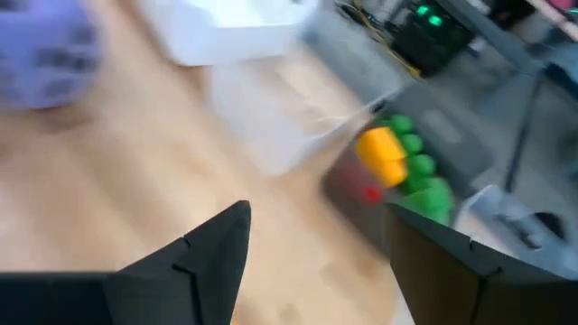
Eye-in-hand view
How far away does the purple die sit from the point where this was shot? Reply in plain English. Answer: 20.2 centimetres or so.
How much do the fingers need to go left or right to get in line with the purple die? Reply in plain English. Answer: For the purple die: 17.7 centimetres to the left.
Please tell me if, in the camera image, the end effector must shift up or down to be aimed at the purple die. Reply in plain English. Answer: Go up to aim at the purple die.
